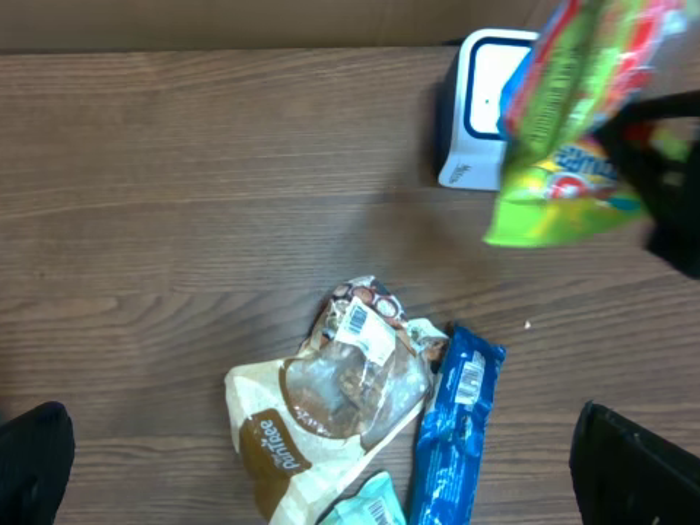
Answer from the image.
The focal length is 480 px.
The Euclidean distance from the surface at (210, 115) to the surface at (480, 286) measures 0.315 m.
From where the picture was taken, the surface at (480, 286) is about 0.460 m away.
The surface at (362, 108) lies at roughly 0.487 m from the camera.
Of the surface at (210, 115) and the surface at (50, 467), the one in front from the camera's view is the surface at (50, 467).
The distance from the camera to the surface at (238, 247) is 0.443 m.
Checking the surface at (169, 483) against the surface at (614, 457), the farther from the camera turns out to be the surface at (169, 483).
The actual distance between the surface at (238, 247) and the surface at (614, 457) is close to 0.396 m.
